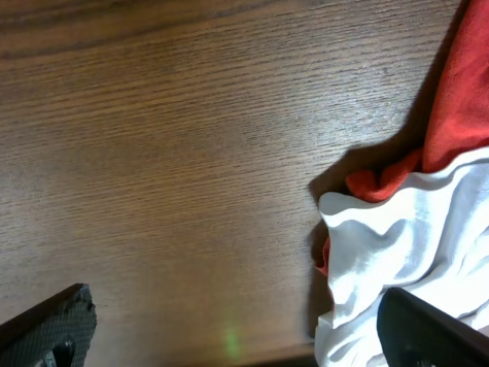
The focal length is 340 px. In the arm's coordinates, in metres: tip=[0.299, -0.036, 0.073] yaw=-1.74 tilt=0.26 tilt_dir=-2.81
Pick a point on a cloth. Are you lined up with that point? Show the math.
Cloth: at (466, 232)
Going straight down, the gripper lands at: (215, 148)
Offset right in the picture ≈ 0.130 m
Offset up in the picture ≈ -0.044 m
Picture right, in the arm's axes = (cos(yaw), sin(yaw)) = (cos(-1.74), sin(-1.74)) = (-0.168, -0.986)
Picture up, in the arm's axes = (-sin(yaw), cos(yaw)) = (0.986, -0.168)
Move = offset right × picture right + offset up × picture up = 0.130 × (-0.168, -0.986) + (-0.044) × (0.986, -0.168) = (-0.065, -0.121) m
Target = tip + move = (0.299, -0.036) + (-0.065, -0.121) = (0.234, -0.157) m
Distance to move = √((-0.065)² + (-0.121)²) = 0.137 m
Lined up (within 0.02 m)? 0.137 ≥ 0.02, so no
